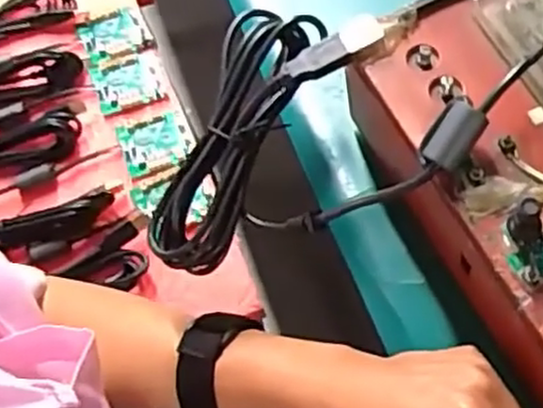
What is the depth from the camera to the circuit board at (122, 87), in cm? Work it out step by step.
Edge pixels: (95, 92), (162, 74)
Real span across the line of sight ≈ 6.3 cm
Span in the image = √((162 - 95)² + (92 - 74)²) = 69 px
Focal length ≈ 730 px
Depth = focal length · real span / span in the image = 730 · 6.3 / 69 = 66.7 cm
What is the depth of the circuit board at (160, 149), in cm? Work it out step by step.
Edge pixels: (122, 155), (192, 133)
Real span across the line of sight ≈ 6.4 cm
Span in the image = √((192 - 122)² + (155 - 133)²) = 73 px
Depth = focal length · real span / span in the image = 730 · 6.4 / 73 = 64.0 cm
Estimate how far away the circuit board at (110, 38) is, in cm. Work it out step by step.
Edge pixels: (83, 49), (148, 24)
Real span across the line of sight ≈ 6.6 cm
Span in the image = √((148 - 83)² + (49 - 24)²) = 70 px
Depth = focal length · real span / span in the image = 730 · 6.6 / 70 = 68.8 cm
